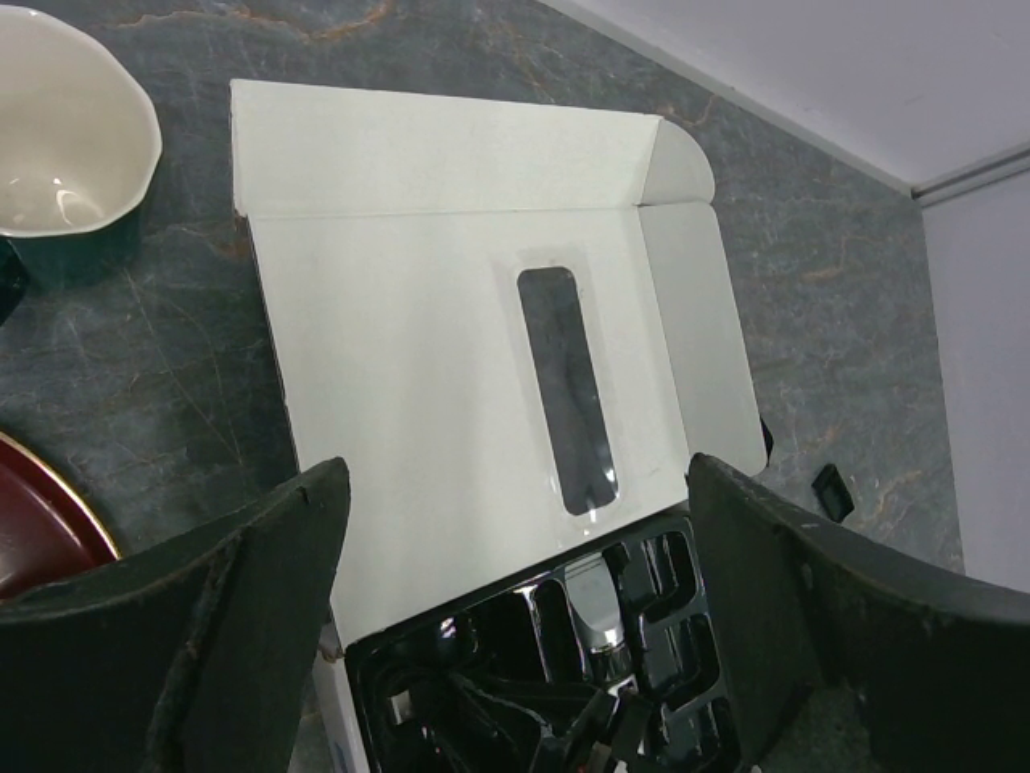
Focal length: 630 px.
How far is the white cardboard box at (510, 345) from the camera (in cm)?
34.8
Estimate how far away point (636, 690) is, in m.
0.403
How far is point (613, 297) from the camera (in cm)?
41.8
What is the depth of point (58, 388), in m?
0.301
